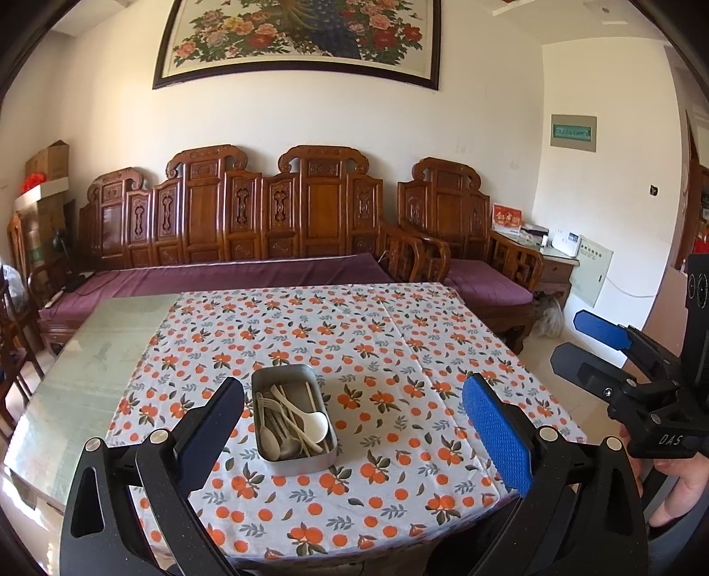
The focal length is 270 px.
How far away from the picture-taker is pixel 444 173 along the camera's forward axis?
1.580 m

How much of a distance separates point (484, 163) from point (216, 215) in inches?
71.76

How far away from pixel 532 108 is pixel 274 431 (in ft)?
8.531

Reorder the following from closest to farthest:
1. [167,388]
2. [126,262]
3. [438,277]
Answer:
[167,388] < [438,277] < [126,262]

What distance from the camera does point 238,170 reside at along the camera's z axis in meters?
1.333

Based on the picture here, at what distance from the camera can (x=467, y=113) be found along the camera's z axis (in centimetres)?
143.5

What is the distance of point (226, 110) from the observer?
117.8 cm

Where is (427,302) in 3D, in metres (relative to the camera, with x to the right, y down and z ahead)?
(0.252, 0.003, 0.919)

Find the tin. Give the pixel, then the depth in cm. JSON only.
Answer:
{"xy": [306, 463], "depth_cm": 34.9}

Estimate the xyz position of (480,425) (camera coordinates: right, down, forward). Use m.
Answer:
(0.050, 0.050, 0.093)

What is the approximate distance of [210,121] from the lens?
46.65 inches

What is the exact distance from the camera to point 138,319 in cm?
67.0

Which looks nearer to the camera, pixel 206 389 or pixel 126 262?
pixel 206 389

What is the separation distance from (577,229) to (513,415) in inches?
85.41

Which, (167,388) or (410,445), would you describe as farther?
(167,388)

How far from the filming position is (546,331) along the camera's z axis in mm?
1610

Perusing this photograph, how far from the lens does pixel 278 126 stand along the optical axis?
1.306 meters

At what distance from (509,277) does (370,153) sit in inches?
45.78
